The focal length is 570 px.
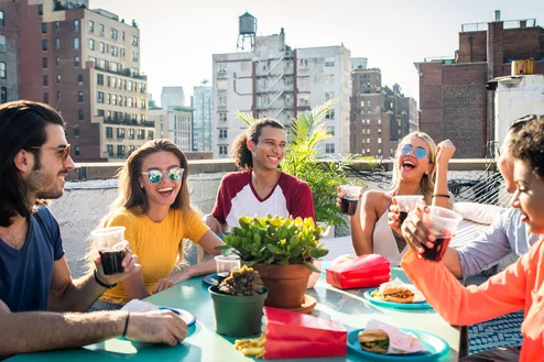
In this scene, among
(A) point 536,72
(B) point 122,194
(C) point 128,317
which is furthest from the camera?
(A) point 536,72

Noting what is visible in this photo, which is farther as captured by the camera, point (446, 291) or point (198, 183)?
point (198, 183)

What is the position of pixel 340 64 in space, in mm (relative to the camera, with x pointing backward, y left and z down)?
(-76194, -9188, -15584)

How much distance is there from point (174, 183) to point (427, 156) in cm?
181

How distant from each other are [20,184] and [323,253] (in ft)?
3.90

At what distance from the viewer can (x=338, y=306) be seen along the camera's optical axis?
7.64 feet

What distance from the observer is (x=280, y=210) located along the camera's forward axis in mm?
4284

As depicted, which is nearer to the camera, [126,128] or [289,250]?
[289,250]

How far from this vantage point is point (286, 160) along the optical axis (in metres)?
6.91

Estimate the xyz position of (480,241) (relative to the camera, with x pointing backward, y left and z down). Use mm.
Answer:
(-2924, -1070, 311)

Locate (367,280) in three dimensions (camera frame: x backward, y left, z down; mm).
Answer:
(-2651, -444, 462)

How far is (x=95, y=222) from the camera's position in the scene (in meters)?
5.24

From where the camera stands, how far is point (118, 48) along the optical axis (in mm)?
77289

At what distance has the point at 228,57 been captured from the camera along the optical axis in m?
77.9

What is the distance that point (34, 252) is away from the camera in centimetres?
226

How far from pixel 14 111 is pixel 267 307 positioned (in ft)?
4.06

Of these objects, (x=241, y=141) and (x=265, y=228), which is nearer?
(x=265, y=228)

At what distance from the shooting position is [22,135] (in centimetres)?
220

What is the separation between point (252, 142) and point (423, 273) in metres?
2.68

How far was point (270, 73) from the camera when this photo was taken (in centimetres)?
7600

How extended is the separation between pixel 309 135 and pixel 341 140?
7165cm

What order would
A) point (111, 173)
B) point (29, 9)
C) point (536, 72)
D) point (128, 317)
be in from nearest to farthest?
point (128, 317), point (111, 173), point (536, 72), point (29, 9)

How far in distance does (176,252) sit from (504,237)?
186 cm
